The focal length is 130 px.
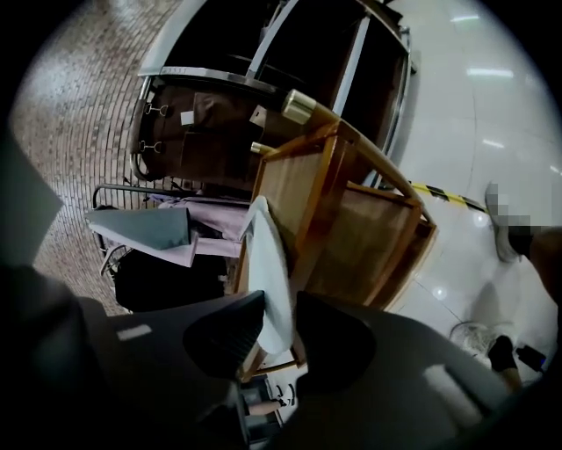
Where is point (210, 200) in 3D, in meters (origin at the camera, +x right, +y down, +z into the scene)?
(-0.280, -0.092, 0.477)

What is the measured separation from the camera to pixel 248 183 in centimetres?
42.4

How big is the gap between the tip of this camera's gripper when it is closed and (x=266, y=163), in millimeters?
293

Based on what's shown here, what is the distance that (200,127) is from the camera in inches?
9.91

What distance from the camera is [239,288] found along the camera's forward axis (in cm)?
41.7

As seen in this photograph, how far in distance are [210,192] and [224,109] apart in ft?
1.07

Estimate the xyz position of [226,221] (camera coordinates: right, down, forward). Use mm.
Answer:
(-202, -9, 456)

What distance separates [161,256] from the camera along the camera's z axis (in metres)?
0.35

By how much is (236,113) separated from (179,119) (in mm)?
163

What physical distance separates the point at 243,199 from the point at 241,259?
0.816ft

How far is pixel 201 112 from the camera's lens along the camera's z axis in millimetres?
231

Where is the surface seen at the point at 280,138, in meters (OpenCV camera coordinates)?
(-0.005, -0.247, 0.342)

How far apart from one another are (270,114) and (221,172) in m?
0.22

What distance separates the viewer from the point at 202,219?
1.470 ft

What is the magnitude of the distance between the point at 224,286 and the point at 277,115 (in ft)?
2.66

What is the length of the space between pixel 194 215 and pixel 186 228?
108mm

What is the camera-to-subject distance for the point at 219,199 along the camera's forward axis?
49.7cm

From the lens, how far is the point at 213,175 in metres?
0.37

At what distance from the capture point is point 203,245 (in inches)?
20.49
